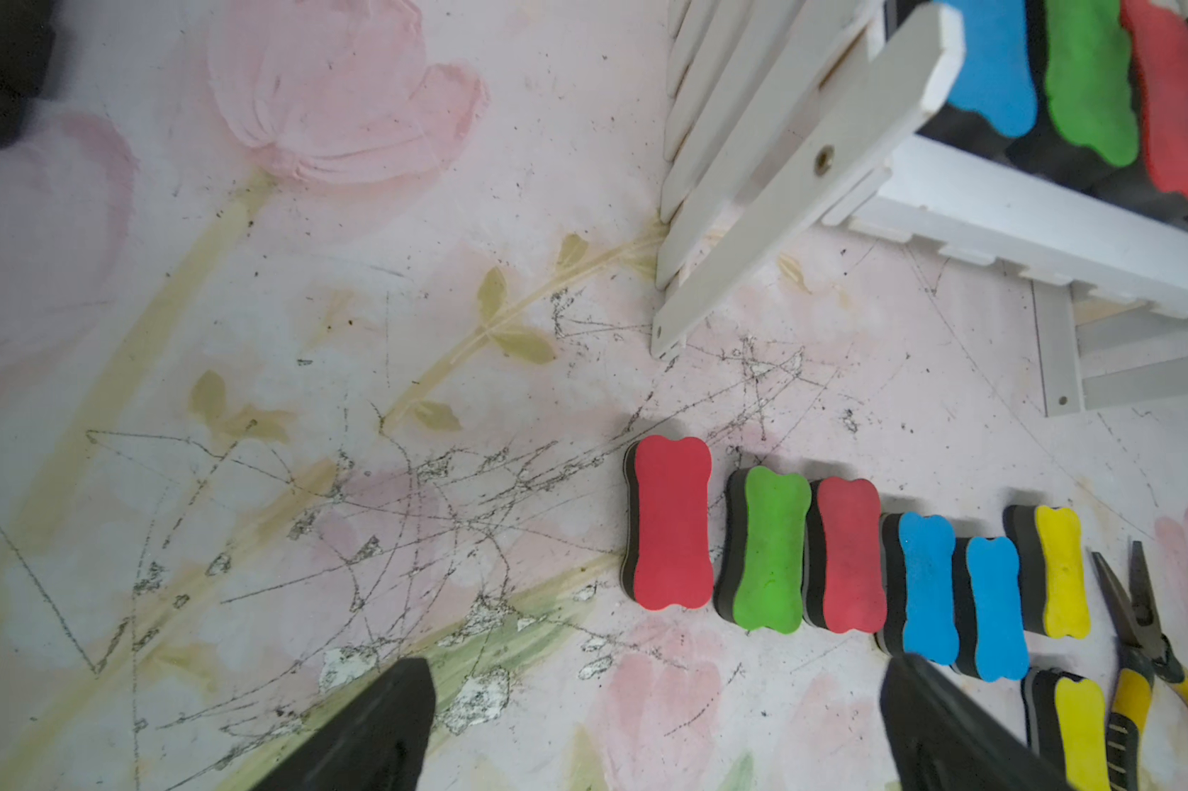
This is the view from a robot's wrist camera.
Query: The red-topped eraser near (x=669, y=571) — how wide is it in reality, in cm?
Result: 3.6
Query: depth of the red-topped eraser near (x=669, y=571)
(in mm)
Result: 210
